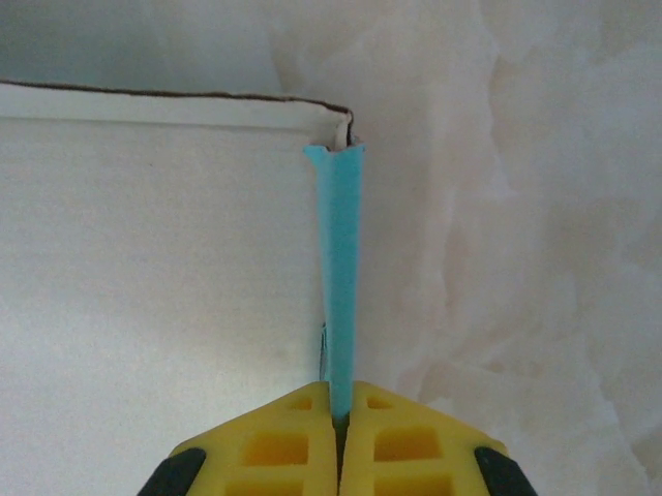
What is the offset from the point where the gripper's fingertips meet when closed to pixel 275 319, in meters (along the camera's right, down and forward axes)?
(-0.014, -0.019, 0.005)

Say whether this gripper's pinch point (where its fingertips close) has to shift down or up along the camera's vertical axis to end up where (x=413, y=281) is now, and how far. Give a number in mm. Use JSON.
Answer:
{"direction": "up", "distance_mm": 28}

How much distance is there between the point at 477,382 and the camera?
0.111 meters

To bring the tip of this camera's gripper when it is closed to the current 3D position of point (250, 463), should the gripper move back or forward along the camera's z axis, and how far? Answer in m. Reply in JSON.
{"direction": "back", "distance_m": 0.027}

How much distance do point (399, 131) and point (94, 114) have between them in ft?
0.199

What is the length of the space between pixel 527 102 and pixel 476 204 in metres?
0.024

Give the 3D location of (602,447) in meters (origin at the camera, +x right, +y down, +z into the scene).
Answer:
(0.085, 0.061, 0.125)

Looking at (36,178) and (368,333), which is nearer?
(36,178)

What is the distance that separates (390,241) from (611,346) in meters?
0.073

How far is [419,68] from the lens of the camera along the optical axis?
0.083 meters

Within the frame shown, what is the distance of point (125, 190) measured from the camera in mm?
84

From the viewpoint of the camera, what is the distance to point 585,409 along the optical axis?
0.392 ft

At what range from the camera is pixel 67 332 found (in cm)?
9.4

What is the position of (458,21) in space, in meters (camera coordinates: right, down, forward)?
(0.025, -0.046, 0.081)

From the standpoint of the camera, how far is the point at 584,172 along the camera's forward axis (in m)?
0.094

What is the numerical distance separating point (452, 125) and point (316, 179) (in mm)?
32

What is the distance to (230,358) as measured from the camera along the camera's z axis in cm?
10.1

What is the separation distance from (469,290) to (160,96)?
0.267 feet

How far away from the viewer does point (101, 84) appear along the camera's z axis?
0.077 m

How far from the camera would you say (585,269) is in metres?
0.103

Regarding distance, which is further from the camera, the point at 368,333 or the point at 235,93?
the point at 368,333

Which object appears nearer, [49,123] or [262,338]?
[49,123]

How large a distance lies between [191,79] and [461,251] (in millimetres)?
70

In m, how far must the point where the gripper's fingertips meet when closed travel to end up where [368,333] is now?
0.020

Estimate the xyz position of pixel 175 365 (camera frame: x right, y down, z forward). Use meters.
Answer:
(-0.038, 0.028, 0.100)
